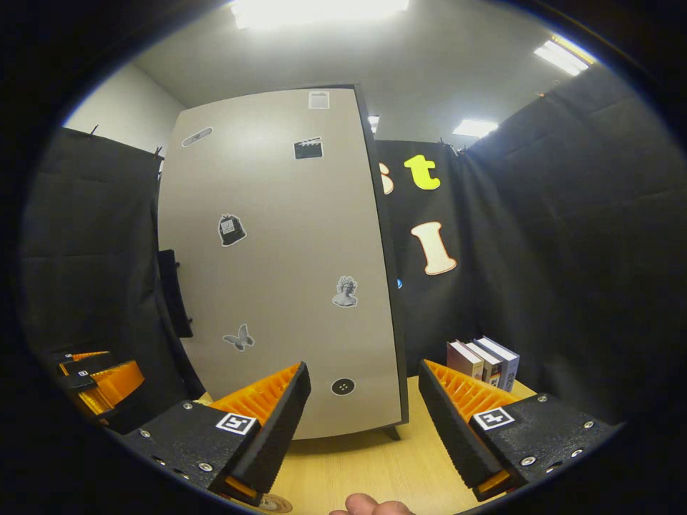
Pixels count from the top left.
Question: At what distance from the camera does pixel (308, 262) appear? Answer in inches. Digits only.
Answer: 13

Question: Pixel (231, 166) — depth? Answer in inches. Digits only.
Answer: 12

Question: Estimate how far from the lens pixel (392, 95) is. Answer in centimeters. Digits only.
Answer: 205

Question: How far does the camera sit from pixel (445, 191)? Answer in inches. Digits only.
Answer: 47

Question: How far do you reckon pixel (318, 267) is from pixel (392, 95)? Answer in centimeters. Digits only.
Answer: 290

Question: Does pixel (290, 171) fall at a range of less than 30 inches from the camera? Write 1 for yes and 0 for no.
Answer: 1

